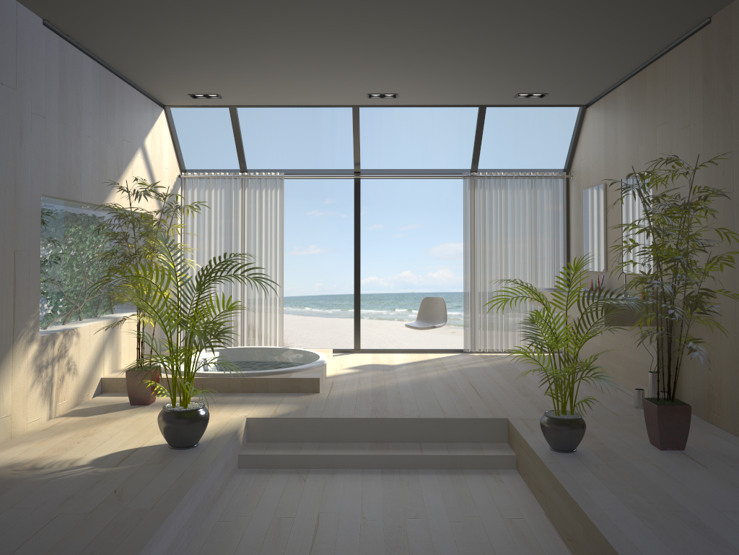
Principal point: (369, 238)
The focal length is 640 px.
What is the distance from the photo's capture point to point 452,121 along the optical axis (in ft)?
58.1

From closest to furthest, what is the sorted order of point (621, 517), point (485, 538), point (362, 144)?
1. point (621, 517)
2. point (485, 538)
3. point (362, 144)

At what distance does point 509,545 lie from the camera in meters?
3.09

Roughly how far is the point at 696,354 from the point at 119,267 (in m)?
4.07

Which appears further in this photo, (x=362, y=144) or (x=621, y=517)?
(x=362, y=144)

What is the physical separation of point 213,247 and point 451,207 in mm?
11054

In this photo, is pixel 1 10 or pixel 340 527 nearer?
pixel 340 527

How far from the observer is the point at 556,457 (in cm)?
360

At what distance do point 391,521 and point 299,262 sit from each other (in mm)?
14349

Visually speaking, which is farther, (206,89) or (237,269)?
(206,89)

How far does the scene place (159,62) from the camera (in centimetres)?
536

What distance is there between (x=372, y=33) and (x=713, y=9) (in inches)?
90.0

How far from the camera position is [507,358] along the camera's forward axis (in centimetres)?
706

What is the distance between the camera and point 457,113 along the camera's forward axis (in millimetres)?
17701

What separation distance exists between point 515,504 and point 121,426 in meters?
2.57

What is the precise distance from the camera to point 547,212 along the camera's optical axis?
7.39 meters

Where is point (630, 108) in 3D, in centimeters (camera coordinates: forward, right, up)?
(571, 233, 117)

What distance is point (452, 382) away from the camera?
5736 mm

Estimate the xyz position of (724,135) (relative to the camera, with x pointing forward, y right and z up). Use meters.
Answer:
(4.18, 2.32, 0.68)

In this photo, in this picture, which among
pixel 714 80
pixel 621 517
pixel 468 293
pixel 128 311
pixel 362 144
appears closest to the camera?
pixel 621 517

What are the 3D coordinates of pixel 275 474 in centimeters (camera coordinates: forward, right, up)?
(410, -60, -151)

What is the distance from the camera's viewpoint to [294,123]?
17.6 m

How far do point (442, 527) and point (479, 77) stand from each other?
155 inches
